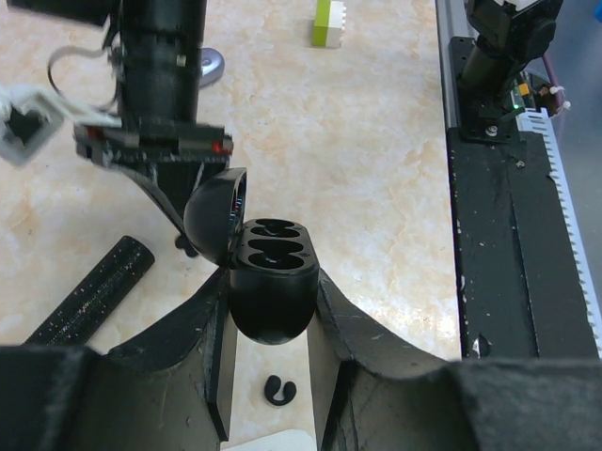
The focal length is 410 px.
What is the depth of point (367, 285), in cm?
39.8
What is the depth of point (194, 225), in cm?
10.4
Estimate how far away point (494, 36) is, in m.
0.440
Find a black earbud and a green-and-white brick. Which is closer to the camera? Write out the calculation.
Black earbud: at (274, 381), depth ~ 34.3 cm
Green-and-white brick: at (329, 19), depth ~ 56.4 cm
Depths: 34.3 < 56.4
Answer: black earbud
